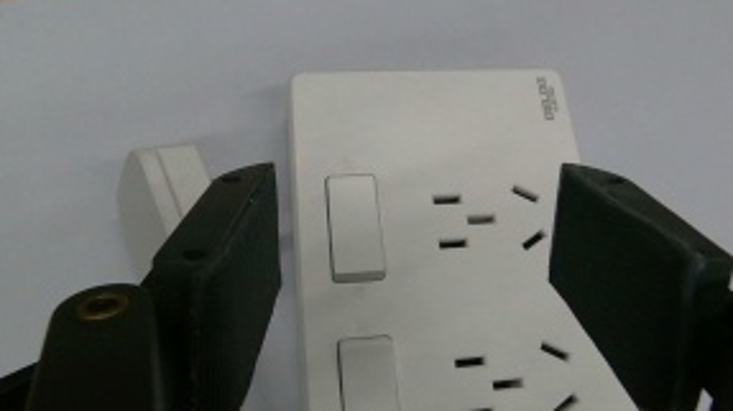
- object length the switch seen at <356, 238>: 0.03 m.
